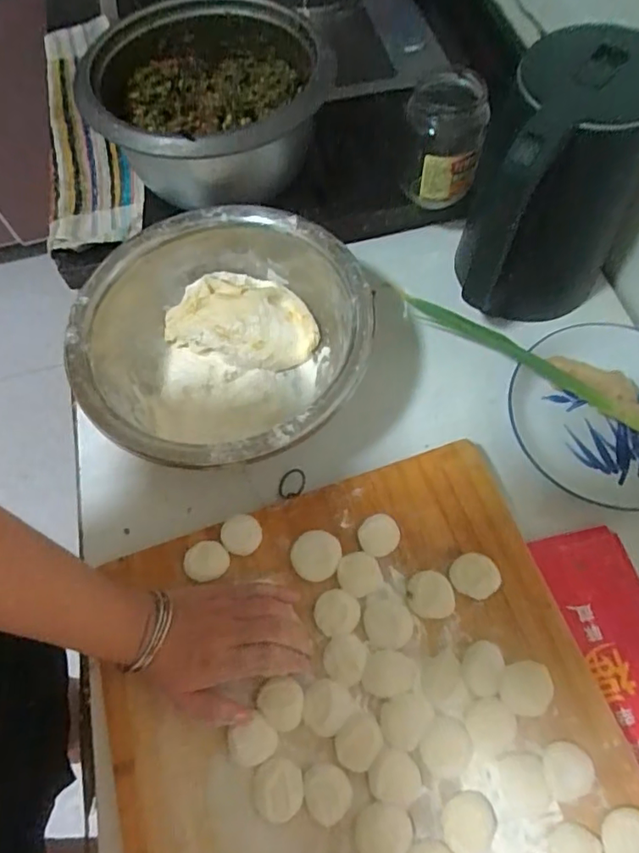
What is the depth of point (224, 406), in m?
0.474
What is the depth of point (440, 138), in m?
0.517
